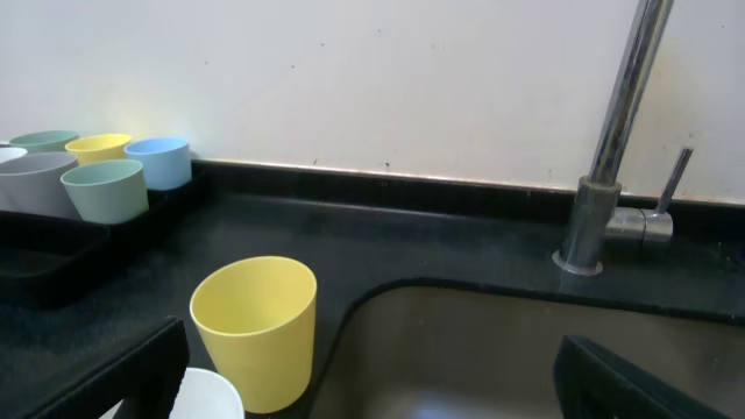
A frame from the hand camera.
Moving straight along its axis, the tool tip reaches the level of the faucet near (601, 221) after 0.250m.
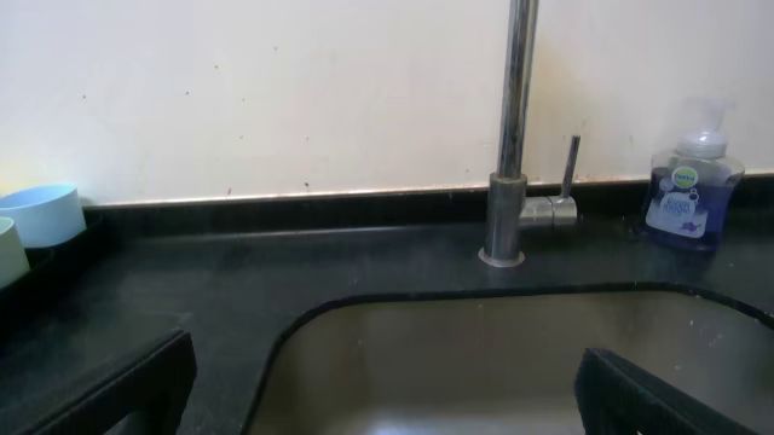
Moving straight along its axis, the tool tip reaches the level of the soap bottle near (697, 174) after 0.314m.
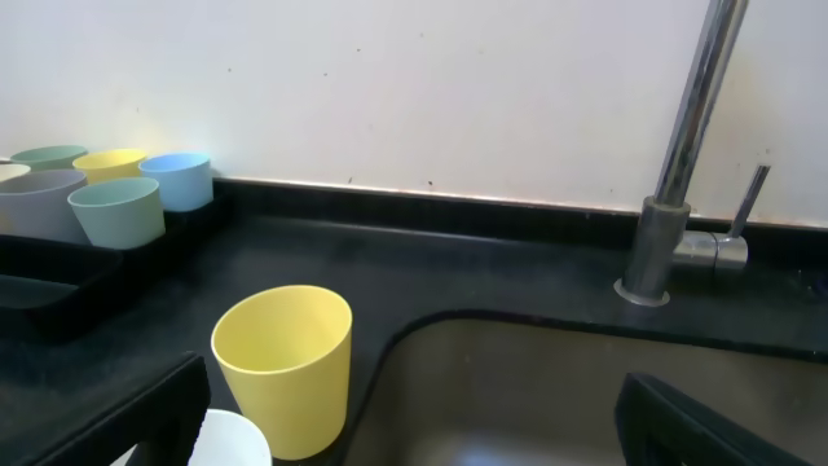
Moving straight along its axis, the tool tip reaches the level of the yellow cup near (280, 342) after 0.138m.
